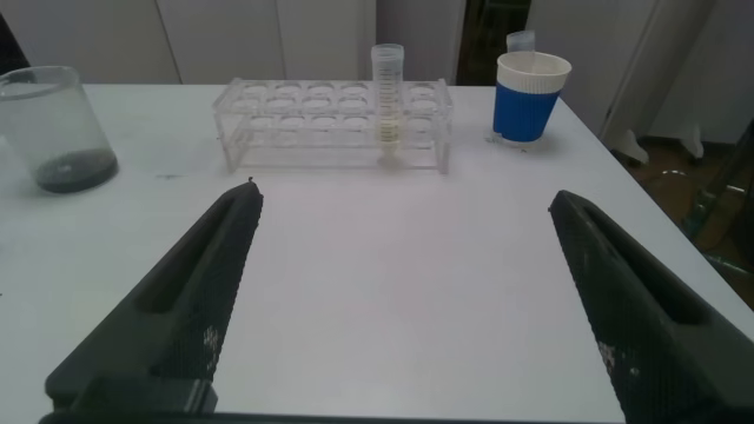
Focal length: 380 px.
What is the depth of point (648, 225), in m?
0.348
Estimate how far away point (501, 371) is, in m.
0.244
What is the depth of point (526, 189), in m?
0.390
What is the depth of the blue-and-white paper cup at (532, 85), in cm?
42.9
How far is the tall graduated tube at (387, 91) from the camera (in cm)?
36.6
